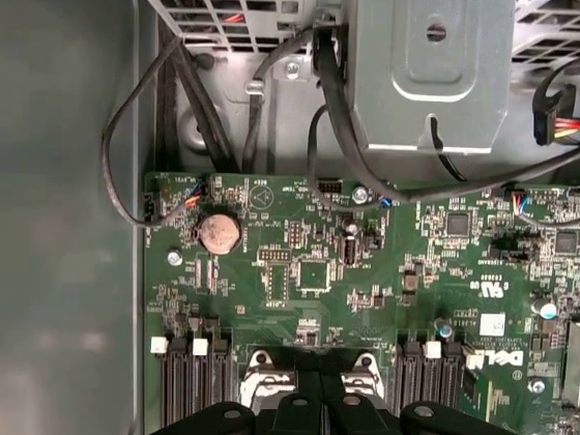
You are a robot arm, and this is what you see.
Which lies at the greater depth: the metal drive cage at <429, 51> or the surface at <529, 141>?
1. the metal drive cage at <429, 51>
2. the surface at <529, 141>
2
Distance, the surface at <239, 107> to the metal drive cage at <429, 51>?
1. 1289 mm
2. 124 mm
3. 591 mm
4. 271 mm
2
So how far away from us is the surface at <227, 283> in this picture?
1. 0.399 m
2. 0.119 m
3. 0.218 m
3
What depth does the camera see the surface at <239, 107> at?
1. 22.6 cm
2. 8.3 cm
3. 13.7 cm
1
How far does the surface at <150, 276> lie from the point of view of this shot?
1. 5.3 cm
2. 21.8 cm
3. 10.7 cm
2
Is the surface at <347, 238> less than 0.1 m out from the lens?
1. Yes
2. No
2
